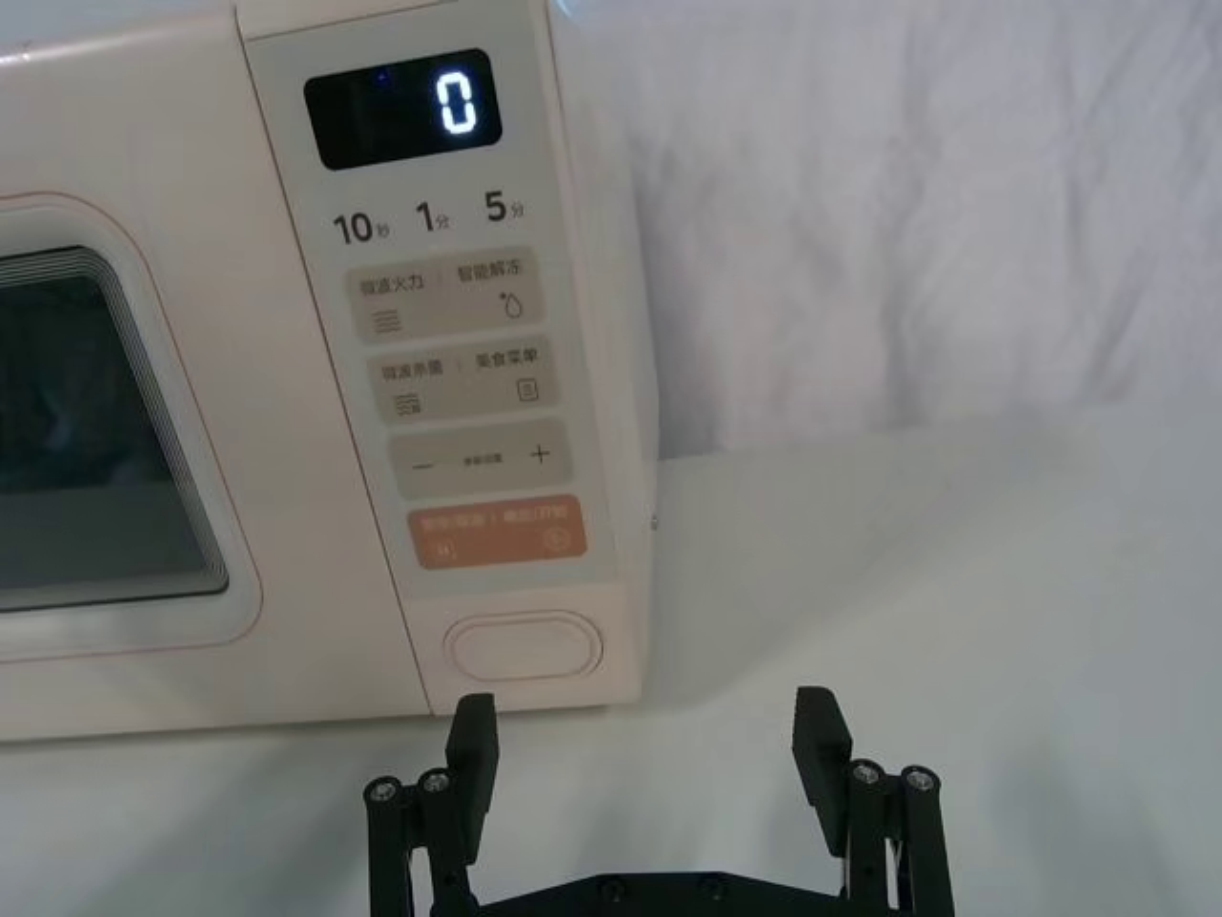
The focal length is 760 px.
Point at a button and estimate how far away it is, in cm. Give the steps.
Pixel: (526, 648)
Endpoints: (449, 653), (600, 640)
Apparent size = √((600 − 449)² + (653 − 640)²) = 152 px
Real size ≈ 5.4 cm
Depth = focal length × real size ÷ apparent size = 760 × 5.4 ÷ 152 = 27.0 cm
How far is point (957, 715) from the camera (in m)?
0.267
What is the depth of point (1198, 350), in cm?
55.5
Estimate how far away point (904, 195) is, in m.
0.535
